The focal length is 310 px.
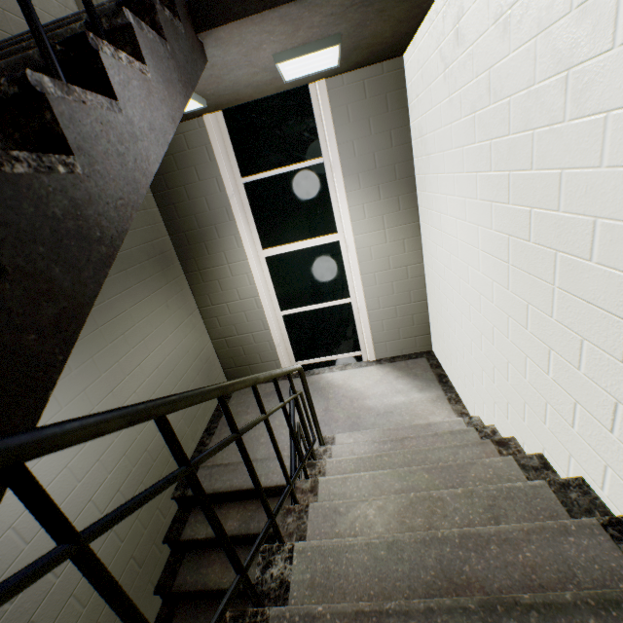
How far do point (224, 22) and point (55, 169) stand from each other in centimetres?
168

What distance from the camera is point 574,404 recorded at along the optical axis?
4.73ft

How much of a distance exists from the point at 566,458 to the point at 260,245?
3.51 metres

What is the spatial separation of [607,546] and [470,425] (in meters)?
1.72

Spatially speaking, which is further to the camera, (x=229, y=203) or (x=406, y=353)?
(x=406, y=353)

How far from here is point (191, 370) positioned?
3.80 m

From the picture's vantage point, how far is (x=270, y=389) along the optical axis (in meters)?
4.30

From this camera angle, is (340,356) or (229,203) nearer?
(229,203)

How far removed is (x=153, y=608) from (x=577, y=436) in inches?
133

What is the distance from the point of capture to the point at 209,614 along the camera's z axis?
253cm

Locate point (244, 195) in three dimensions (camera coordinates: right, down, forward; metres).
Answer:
(-0.81, -1.41, 3.79)

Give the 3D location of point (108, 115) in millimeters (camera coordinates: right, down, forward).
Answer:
(-599, -579, 919)

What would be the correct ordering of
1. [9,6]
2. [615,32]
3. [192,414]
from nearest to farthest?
[615,32], [9,6], [192,414]

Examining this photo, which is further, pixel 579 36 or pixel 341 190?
pixel 341 190

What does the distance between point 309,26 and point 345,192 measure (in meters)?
1.64

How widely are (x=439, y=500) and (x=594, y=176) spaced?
4.99 ft

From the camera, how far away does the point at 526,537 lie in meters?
1.17

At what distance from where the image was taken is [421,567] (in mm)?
1162

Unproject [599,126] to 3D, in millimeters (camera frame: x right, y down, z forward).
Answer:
(957, -617, 1036)

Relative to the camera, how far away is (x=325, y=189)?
147 inches

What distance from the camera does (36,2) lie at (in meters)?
2.58

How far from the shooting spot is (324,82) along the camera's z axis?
3141mm

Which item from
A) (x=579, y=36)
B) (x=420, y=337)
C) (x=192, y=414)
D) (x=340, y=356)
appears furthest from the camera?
(x=340, y=356)
